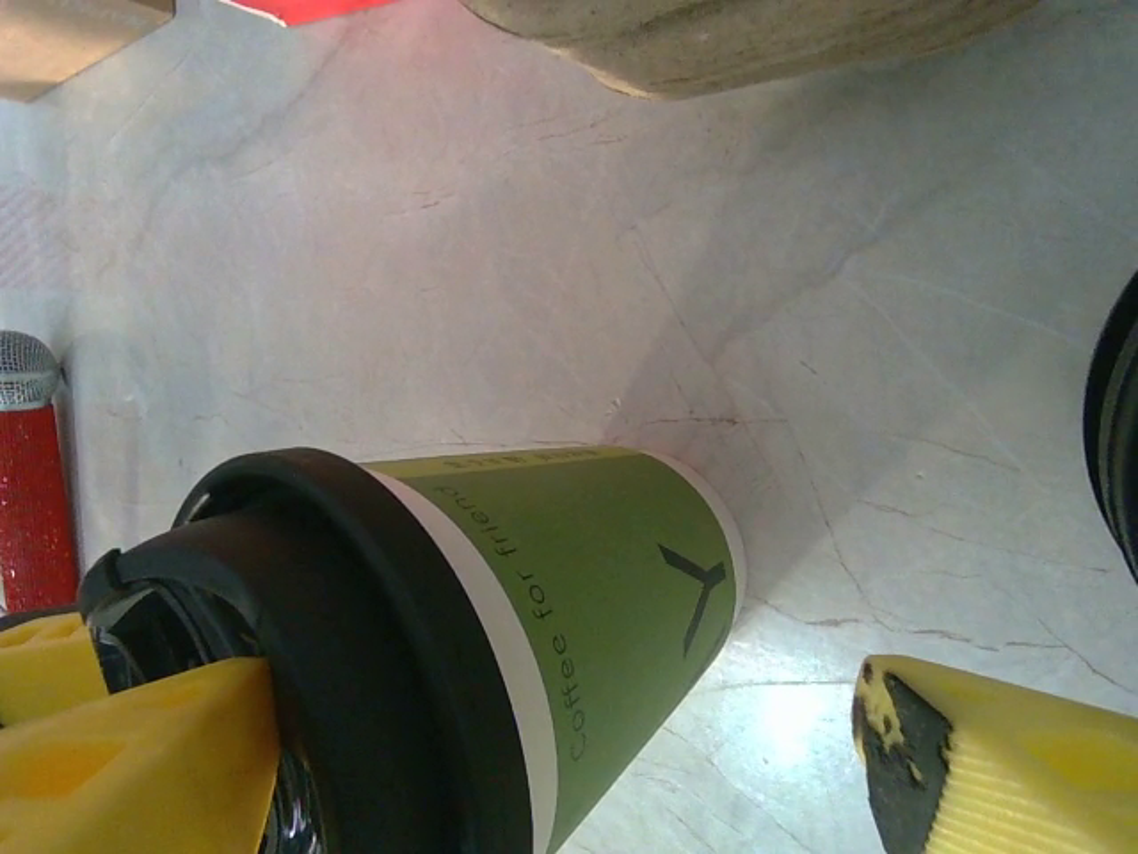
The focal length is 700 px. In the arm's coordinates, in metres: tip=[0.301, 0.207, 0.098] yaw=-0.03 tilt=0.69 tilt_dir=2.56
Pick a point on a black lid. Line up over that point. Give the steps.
Black lid: at (290, 561)
Spot straight below the gripper: (796, 532)
Gap right in the picture: about -0.031 m
Gap up in the picture: about 0.018 m, ignoring height (the point only appears below the landing spot because of the viewpoint)
Picture right, in the arm's axes = (cos(yaw), sin(yaw)) = (cos(-0.03), sin(-0.03)) = (1.000, -0.030)
Picture up, in the arm's axes = (-sin(yaw), cos(yaw)) = (0.030, 1.000)
Move = gap right * picture right + gap up * picture up = -0.031 * (1.000, -0.030) + 0.018 * (0.030, 1.000) = (-0.030, 0.019) m
Goal = tip + move = (0.301, 0.207) + (-0.030, 0.019) = (0.271, 0.226) m
Length of the move = sqrt((-0.030)^2 + 0.019^2) = 0.036 m
Lined up before moving (within 0.02 m)? 0.036 >= 0.02, so no
